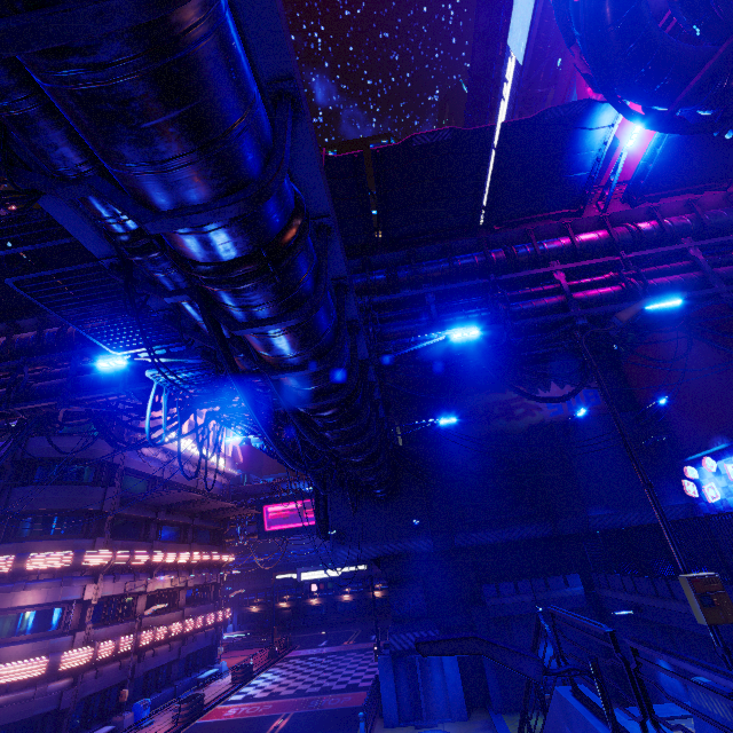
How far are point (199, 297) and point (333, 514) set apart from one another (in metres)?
19.4

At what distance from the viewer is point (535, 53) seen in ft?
93.2

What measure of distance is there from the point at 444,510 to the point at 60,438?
2424 cm

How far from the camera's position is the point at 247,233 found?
4.17 meters

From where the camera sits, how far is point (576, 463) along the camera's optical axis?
70.7 feet

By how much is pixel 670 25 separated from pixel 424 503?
21.4 meters

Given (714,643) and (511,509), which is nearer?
(714,643)

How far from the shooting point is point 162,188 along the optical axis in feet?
11.5

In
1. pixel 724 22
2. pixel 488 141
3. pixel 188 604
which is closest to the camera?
pixel 724 22

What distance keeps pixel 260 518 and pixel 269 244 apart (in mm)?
43338

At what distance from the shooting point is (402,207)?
1440 centimetres

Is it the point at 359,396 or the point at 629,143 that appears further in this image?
the point at 629,143

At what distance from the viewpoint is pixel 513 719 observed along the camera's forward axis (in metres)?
16.5

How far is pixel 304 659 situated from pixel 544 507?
2808cm

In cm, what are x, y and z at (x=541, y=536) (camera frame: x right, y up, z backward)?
(1045, -1018, -2194)

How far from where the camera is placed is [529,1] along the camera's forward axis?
26.0 m

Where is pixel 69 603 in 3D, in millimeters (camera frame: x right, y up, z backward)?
(-16574, -13189, -20438)

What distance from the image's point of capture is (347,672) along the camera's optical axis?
28203 mm

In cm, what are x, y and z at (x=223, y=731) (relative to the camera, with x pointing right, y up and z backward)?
(-782, -2002, -2011)

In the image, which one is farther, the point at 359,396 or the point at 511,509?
the point at 511,509

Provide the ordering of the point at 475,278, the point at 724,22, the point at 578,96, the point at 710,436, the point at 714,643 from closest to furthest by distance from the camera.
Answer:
the point at 714,643
the point at 724,22
the point at 475,278
the point at 710,436
the point at 578,96

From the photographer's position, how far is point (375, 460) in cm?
1450

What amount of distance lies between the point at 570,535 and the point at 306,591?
17.5 m
